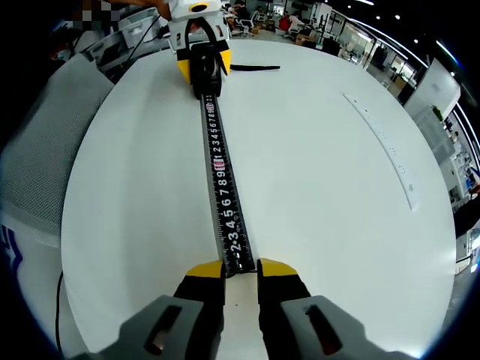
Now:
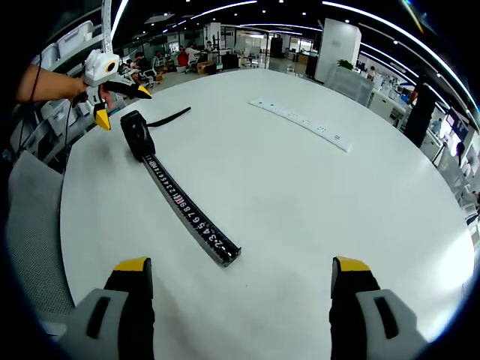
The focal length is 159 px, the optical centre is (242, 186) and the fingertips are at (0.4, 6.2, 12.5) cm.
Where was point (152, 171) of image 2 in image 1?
[205, 114]
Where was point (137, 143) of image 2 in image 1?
[201, 78]
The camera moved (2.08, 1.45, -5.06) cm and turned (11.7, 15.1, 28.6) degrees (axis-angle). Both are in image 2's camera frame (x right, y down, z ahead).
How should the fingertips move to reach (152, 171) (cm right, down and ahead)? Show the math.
Match in image 1: (205, 114)
Lens distortion: too large to triangulate
Depth by eye ~ 22.6 cm
Right of the camera ~ -14.4 cm
Down from the camera ~ -2.4 cm
From the fingertips = (right, down, depth) - fingertips = (-14.4, -2.4, 22.6) - (0.4, 6.2, 12.5) = (-14.8, -8.6, 10.1) cm
Is that point where the fingertips would close? no
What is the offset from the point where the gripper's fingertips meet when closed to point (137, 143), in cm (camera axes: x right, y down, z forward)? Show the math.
Match in image 1: (201, 78)
Lens distortion: too large to triangulate
Depth by eye ~ 22.7 cm
Right of the camera ~ -18.3 cm
Down from the camera ~ -7.5 cm
From the fingertips = (right, down, depth) - fingertips = (-18.3, -7.5, 22.7) - (0.4, 6.2, 12.5) = (-18.7, -13.7, 10.2) cm
Is that point where the fingertips would close? no
